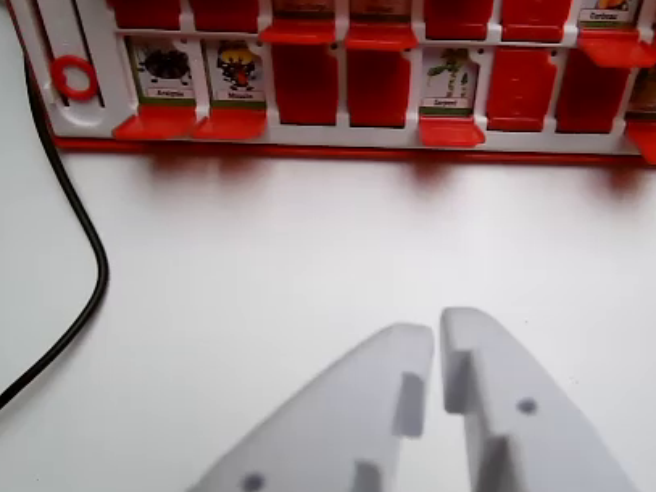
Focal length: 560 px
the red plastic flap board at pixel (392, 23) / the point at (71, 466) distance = 23 cm
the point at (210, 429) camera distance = 25 cm
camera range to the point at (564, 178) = 27 cm
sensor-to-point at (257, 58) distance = 25 cm
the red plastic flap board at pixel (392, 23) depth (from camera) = 24 cm
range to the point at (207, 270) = 27 cm
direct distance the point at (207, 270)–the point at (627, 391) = 20 cm
